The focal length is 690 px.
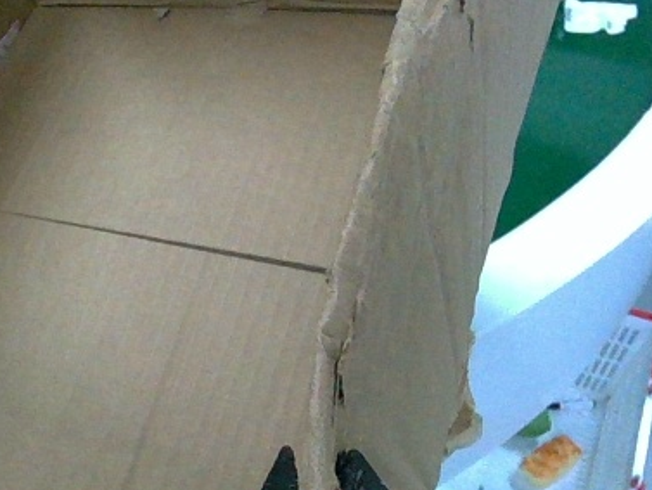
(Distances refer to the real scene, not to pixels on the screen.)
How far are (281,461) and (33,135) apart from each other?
1.081 ft

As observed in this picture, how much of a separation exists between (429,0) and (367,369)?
0.053m

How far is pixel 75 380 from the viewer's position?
0.289m

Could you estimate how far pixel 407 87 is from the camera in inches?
3.77

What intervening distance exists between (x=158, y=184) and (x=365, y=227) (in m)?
0.262

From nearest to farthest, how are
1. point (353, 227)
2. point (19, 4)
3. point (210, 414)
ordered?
point (353, 227) → point (210, 414) → point (19, 4)

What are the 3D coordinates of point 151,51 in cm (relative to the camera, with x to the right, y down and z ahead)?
(-9.5, -10.5, 37.8)

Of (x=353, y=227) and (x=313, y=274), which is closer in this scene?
(x=353, y=227)

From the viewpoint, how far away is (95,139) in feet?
1.169

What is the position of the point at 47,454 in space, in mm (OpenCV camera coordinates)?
(-117, 88, 275)

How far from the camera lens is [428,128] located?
10.8cm

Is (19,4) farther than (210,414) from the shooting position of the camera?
Yes

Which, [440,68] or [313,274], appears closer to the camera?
[440,68]

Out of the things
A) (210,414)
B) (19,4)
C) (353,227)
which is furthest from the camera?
(19,4)

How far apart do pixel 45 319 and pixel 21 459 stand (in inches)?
2.56

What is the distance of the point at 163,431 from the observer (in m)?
0.271

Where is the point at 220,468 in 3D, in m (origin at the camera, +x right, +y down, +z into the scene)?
(-0.041, 0.087, 0.260)

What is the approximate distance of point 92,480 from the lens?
0.266 metres

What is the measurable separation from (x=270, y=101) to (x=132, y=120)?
74 mm

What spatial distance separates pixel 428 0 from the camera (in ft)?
0.340

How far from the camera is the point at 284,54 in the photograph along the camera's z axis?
1.178ft

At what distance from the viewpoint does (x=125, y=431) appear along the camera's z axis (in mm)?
274

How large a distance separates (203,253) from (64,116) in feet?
0.413
